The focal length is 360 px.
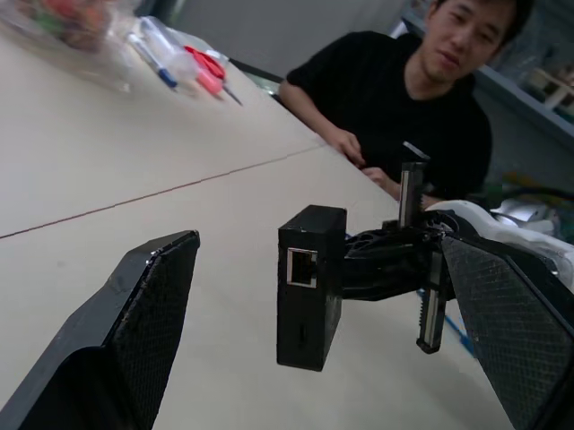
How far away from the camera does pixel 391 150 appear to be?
2.904ft

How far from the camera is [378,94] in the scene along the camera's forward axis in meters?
0.883

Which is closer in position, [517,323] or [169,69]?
[517,323]

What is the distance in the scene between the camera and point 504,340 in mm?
72

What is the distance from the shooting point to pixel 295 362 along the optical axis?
13.7 centimetres

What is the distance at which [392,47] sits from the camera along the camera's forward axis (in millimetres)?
884

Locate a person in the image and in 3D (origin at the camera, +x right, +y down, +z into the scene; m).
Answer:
(404,89), at (0.289, -0.316, 0.874)

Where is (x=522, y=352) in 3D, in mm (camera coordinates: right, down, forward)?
(45, 26, 67)

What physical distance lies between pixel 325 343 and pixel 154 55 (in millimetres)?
484

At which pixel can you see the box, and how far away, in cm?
[309,301], 12.7 cm

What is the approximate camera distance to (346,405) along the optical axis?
228mm

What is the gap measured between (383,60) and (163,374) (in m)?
0.948

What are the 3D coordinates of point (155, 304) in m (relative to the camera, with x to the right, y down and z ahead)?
(-0.027, 0.018, 0.072)

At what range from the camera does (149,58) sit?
0.480 meters

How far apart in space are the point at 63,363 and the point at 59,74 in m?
0.357

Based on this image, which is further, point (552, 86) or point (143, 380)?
point (552, 86)

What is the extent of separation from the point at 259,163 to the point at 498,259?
40.3cm

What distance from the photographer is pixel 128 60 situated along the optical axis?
452 mm

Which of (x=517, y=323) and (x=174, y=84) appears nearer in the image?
(x=517, y=323)
